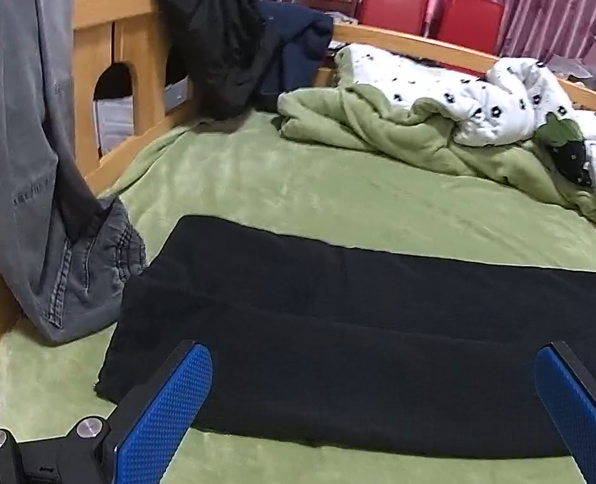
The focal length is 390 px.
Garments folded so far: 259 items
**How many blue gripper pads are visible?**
Two blue pads

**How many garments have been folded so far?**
So far, 259 items have been folded.

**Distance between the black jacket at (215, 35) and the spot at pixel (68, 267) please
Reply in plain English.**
The spot at pixel (68, 267) lies at a distance from the black jacket at (215, 35) of about 55.7cm.

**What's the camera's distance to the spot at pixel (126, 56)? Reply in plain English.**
Judging by eye, the spot at pixel (126, 56) is 62.1cm from the camera.

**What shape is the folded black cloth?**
Rectangular

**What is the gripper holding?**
The gripper isn't holding anything; its jaws are open.

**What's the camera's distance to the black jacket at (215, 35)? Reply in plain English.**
Relative to the camera, the black jacket at (215, 35) sits at a depth of 74.4cm.

